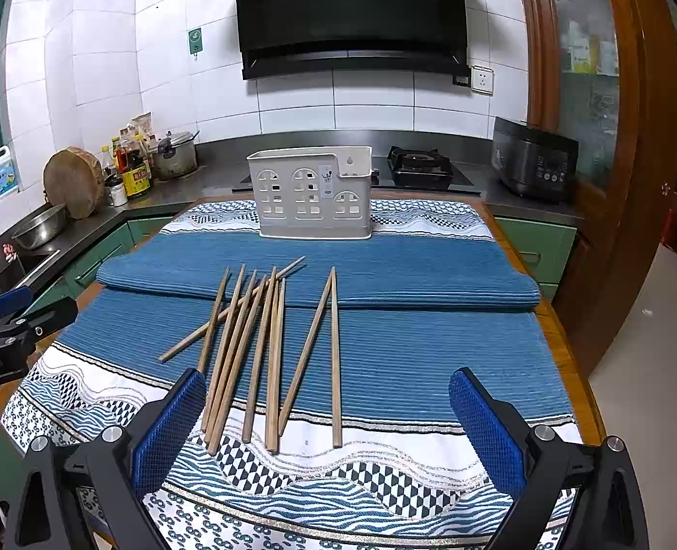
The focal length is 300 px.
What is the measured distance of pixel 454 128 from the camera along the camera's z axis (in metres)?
1.083

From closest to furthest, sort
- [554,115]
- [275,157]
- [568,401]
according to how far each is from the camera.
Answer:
[568,401] → [275,157] → [554,115]

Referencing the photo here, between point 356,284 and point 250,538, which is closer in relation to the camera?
point 250,538

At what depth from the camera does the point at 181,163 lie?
1.096m

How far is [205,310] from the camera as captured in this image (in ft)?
1.183

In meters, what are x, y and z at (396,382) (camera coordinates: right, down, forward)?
(0.054, 0.099, 0.261)

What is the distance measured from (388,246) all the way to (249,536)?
1.361 ft

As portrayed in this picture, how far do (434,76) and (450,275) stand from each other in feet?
3.372

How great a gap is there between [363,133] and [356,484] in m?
1.203

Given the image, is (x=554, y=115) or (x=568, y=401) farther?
(x=554, y=115)

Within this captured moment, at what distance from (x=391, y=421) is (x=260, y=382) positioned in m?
0.126

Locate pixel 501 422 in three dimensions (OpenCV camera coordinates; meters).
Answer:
(0.050, 0.043, 0.072)

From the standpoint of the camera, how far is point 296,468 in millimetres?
192

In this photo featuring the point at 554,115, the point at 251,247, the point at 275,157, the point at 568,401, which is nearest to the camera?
the point at 568,401

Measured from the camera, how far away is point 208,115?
3.757 feet

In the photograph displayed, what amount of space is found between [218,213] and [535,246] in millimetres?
875

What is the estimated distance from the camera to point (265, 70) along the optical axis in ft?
3.208

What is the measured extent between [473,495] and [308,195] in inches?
16.99

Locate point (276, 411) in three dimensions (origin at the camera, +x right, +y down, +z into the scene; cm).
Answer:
(-5.2, 11.5, 23.1)

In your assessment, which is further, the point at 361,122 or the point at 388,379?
the point at 361,122

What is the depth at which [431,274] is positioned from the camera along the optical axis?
0.386m

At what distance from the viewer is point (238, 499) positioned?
0.550ft

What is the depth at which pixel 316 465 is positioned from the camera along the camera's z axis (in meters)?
0.196
